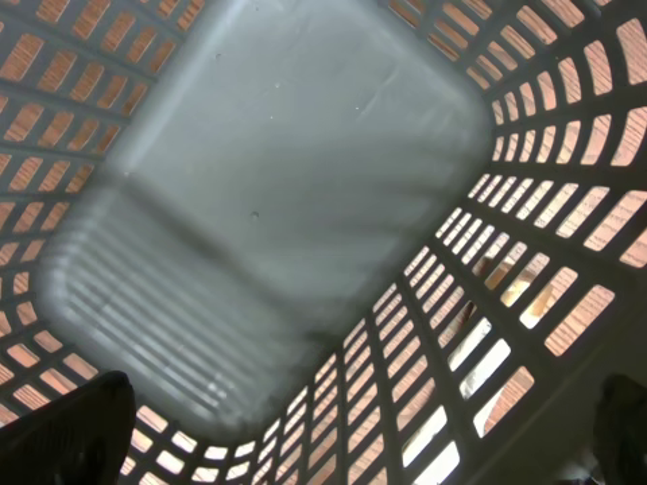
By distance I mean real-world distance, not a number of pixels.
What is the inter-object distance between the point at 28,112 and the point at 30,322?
179 mm

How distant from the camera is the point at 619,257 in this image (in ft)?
0.447

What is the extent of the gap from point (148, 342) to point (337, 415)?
0.194 meters

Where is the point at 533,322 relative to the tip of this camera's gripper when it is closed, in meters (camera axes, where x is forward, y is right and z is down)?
(0.061, 0.071, -0.004)

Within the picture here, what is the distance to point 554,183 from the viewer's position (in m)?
0.214

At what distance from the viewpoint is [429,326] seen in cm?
23.4

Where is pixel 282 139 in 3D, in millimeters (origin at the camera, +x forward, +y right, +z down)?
(344, -31, -80)

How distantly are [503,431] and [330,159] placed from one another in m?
0.248

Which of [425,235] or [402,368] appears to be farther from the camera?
[425,235]

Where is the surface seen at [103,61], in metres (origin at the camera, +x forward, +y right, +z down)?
(0.283, -0.137, -0.113)

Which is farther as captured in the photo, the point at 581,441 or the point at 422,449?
the point at 422,449

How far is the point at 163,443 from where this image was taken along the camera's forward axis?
354mm

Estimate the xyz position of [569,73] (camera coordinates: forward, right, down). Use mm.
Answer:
(205, 121, -83)

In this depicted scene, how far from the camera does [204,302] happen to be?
1.212ft

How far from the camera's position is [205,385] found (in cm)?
37.9

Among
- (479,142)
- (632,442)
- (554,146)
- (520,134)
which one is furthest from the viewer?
(479,142)

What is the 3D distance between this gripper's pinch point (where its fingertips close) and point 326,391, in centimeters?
22.5

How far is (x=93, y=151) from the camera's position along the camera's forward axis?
332 mm

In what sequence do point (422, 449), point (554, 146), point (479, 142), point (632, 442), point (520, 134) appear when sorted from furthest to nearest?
point (479, 142)
point (520, 134)
point (554, 146)
point (422, 449)
point (632, 442)

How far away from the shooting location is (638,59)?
6.29 inches

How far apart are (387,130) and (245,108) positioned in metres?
0.110

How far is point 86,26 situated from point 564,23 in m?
0.255

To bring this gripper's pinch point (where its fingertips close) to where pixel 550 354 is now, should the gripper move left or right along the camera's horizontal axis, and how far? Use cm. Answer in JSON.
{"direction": "right", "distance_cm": 6.7}

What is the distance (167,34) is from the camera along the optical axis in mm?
311

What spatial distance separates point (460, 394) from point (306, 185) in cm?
21.7

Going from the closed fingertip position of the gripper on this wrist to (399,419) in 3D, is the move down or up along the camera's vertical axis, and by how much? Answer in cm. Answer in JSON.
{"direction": "down", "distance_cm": 4.8}

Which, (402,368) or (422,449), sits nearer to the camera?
(422,449)
